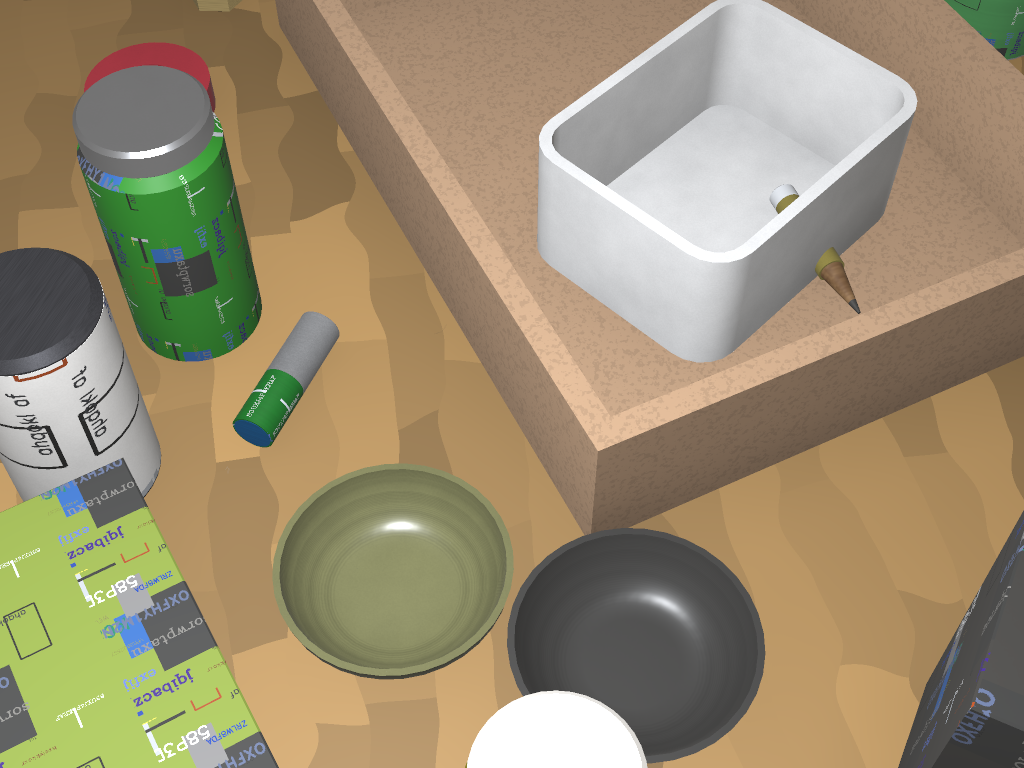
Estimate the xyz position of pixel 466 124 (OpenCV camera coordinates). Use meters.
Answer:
(-0.026, -0.146, 0.783)

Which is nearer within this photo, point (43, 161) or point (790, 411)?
point (790, 411)

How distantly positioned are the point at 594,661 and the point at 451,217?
0.21 meters

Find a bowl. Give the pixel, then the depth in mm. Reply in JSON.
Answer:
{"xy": [393, 571], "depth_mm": 612}

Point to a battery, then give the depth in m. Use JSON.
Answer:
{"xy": [286, 379], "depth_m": 0.655}

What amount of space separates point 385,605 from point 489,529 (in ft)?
0.18

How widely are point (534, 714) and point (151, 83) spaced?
317 millimetres

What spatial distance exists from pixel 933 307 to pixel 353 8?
0.41m

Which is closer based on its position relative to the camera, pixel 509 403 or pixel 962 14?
pixel 509 403

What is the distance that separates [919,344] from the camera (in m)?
0.62

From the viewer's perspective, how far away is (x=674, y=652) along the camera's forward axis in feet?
1.93

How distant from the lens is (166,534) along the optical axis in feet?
2.06

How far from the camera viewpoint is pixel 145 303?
648mm

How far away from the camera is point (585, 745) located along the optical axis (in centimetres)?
47.0

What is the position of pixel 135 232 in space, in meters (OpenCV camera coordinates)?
(-0.164, -0.066, 0.606)

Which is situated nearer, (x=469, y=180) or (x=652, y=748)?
(x=652, y=748)

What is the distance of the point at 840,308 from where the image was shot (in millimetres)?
702

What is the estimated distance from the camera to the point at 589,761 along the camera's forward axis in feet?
1.53

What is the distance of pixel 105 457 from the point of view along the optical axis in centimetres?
59.5
